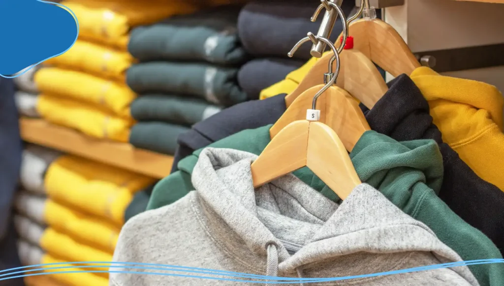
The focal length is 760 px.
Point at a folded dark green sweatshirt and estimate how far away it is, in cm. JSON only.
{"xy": [187, 80], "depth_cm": 189.1}
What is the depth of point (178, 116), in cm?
194.7
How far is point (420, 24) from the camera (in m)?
1.449
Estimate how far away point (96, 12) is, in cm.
202.7
